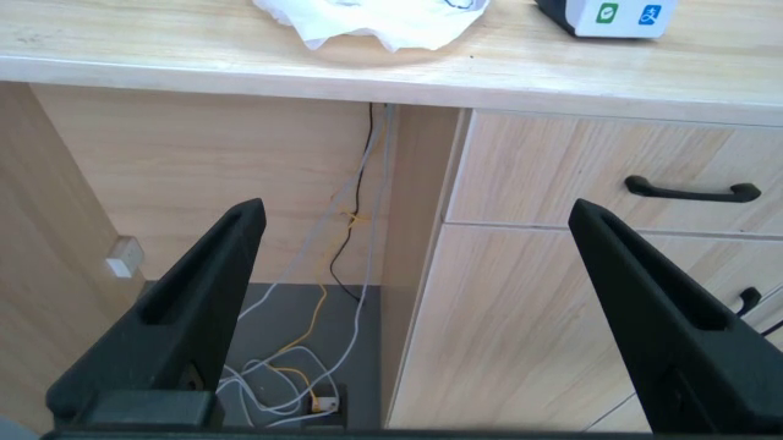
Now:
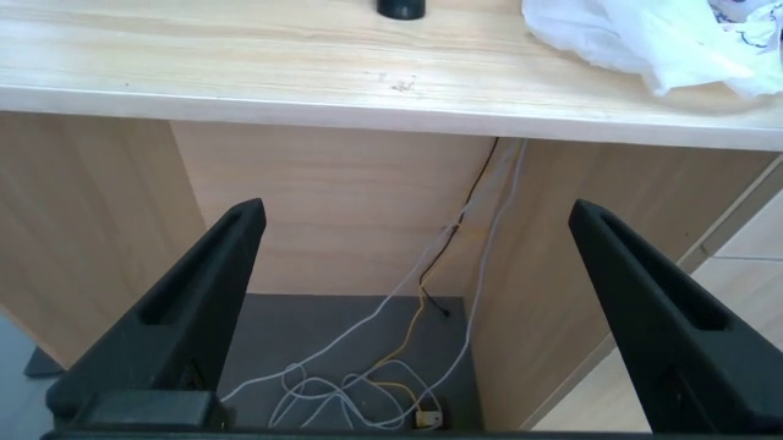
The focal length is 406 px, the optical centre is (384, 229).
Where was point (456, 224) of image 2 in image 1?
[353, 211]
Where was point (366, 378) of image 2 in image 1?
[267, 363]
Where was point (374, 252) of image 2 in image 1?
[279, 238]
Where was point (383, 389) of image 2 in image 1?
[283, 375]
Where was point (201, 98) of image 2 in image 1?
out of view
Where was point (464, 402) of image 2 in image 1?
[364, 389]
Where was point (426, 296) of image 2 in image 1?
[337, 284]
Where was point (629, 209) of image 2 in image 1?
[420, 182]
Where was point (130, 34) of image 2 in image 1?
out of view
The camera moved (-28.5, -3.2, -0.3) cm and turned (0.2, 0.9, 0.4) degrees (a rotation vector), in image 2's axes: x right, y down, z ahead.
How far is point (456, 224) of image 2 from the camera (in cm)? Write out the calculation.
Same point in image 1: (353, 211)
Lens distortion: small
Corrected for the turn = (353, 211) rotated by (-0.2, -0.9, -0.4) degrees = (346, 213)
Shift in x = 346 - 456 = -110 px
Pixels from centre = 346 - 384 = -38 px
Depth = (focal length * move right - pixels from centre * move ahead) / shift = (406 * (-28.5) - (-38) * (-0.3)) / (-110) = (-11571 - 11.4) / (-110) = -11582.4 / (-110) = 105.3 cm
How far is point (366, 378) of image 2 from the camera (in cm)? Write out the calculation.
Same point in image 1: (267, 363)
Lens distortion: small
Corrected for the turn = (267, 363) rotated by (-0.2, -0.9, -0.4) degrees = (261, 366)
Shift in x = 261 - 366 = -105 px
Pixels from centre = 261 - 384 = -123 px
Depth = (focal length * move right - pixels from centre * move ahead) / shift = (406 * (-28.5) - (-123) * (-0.3)) / (-105) = (-11571 - 36.9) / (-105) = -11607.9 / (-105) = 110.6 cm
